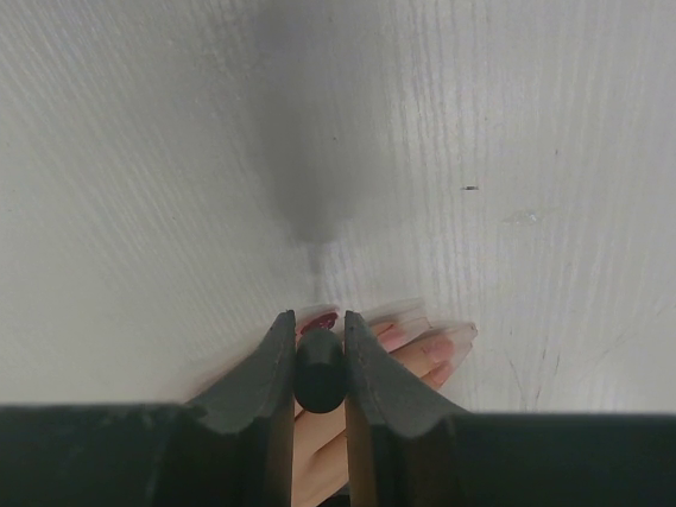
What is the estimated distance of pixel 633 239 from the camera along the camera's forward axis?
16.7 centimetres

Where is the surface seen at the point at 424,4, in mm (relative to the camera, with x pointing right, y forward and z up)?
(22, 120, 64)

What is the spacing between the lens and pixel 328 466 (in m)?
0.21

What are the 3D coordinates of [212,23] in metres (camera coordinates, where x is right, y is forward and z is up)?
(-0.033, 0.121, 0.060)

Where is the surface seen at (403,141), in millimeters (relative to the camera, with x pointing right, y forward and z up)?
(20, 143, 34)

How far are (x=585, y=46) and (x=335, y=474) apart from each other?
19.3cm

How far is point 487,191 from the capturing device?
15.4 centimetres

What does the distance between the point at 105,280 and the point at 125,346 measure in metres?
0.04

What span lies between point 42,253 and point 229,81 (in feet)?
0.32

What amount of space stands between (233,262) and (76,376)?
0.11m

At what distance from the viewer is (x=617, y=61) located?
130mm

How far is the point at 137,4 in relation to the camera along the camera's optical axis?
0.12m

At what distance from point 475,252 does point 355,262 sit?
0.143 feet

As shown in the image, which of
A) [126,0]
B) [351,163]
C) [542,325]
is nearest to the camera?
[126,0]

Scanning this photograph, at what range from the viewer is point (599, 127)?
0.464 feet

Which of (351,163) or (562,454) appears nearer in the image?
(562,454)

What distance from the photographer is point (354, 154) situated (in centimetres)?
14.5

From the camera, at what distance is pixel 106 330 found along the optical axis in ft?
0.63

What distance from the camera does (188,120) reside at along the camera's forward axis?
13.7 cm

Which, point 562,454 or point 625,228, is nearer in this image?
point 562,454

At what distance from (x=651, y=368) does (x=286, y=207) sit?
184 millimetres

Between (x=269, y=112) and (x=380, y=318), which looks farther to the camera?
(x=380, y=318)

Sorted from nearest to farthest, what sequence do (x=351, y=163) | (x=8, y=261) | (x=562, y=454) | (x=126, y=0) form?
1. (x=562, y=454)
2. (x=126, y=0)
3. (x=351, y=163)
4. (x=8, y=261)
